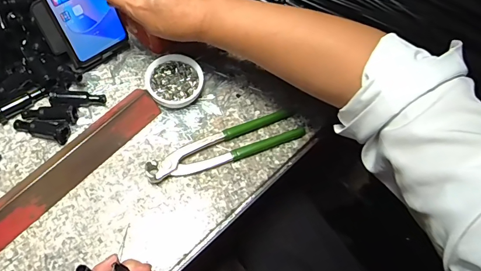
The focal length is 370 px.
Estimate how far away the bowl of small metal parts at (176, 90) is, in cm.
48.3
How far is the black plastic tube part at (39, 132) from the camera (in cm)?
45.3
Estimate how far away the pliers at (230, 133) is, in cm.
45.3
